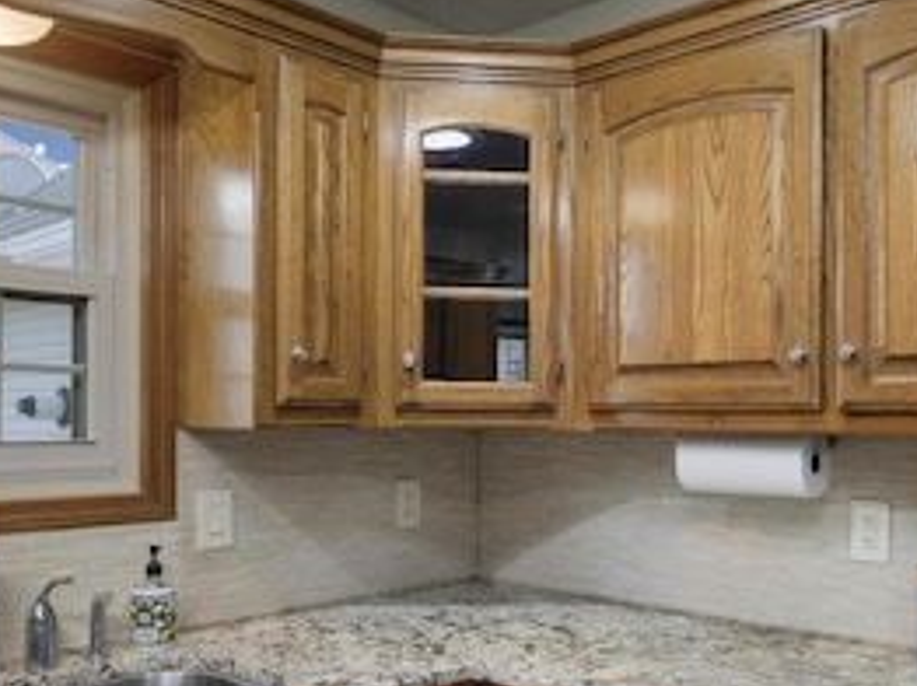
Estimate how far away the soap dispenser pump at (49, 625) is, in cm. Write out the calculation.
Edges: (53, 577), (36, 674)
Real size ≈ 17.8 cm
Size in pixels = √((53 − 36)² + (674 − 577)²) = 98 px
Focal length ≈ 1000 px
Distance from the camera = focal length × real size ÷ size in pixels = 1000 × 17.8 ÷ 98 = 181.6 cm
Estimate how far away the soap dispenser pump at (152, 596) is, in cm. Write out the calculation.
Edges: (152, 543), (152, 648)
Real size ≈ 20.5 cm
Size in pixels = 648 − 543 = 105 px
Distance from the camera = focal length × real size ÷ size in pixels = 1000 × 20.5 ÷ 105 = 195.2 cm
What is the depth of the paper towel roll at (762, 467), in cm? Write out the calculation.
Edges: (673, 467), (831, 467)
Real size ≈ 31.7 cm
Size in pixels = 831 − 673 = 158 px
Distance from the camera = focal length × real size ÷ size in pixels = 1000 × 31.7 ÷ 158 = 200.6 cm
